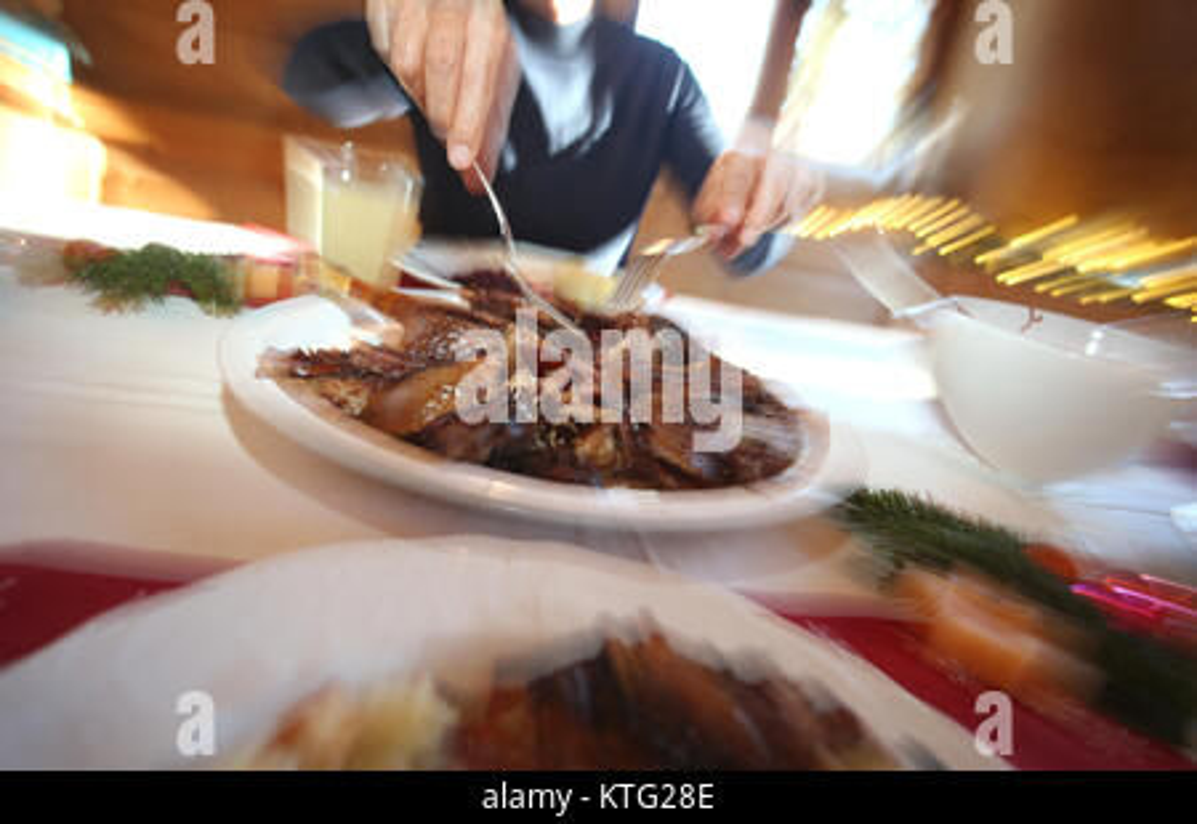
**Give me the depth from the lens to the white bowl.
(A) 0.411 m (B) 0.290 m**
A

